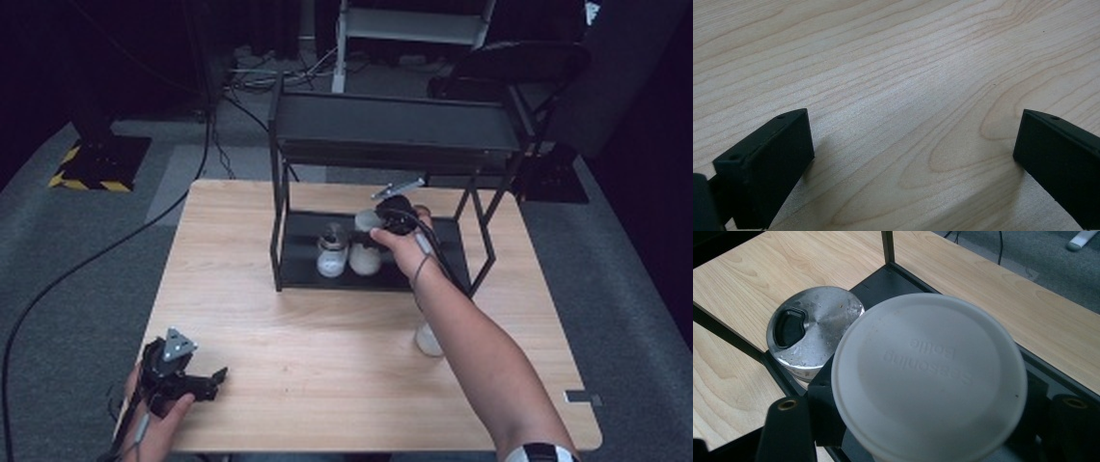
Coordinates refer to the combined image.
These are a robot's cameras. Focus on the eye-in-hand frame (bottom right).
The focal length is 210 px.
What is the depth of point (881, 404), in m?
0.065
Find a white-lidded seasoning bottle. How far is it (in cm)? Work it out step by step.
Pixel: (928, 376)
Edges: (831, 377), (1026, 377)
Apparent size = 1026 - 831 = 195 px
Real size ~ 6.5 cm
Depth = focal length * real size / apparent size = 210 * 6.5 / 195 = 7.0 cm
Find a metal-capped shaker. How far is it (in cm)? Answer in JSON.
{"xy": [812, 327], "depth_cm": 10.7}
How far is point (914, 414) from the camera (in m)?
0.063
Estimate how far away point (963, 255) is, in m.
0.304
